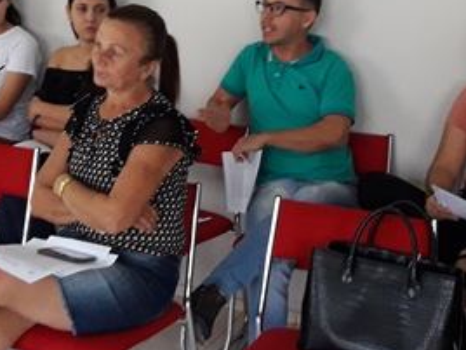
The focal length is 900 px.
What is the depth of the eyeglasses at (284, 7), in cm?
298.4
